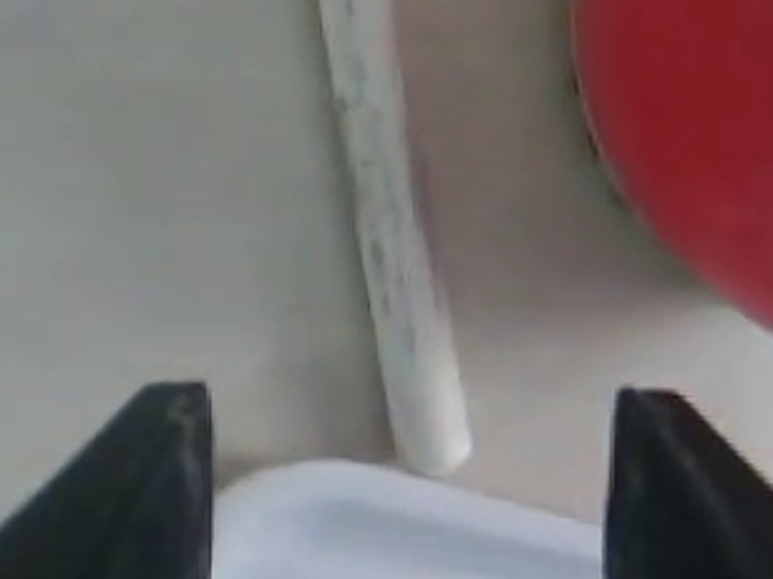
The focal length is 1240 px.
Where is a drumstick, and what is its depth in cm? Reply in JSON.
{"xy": [414, 315], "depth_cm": 23.4}
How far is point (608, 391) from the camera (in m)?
0.249
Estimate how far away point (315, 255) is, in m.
0.228
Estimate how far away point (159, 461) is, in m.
0.097
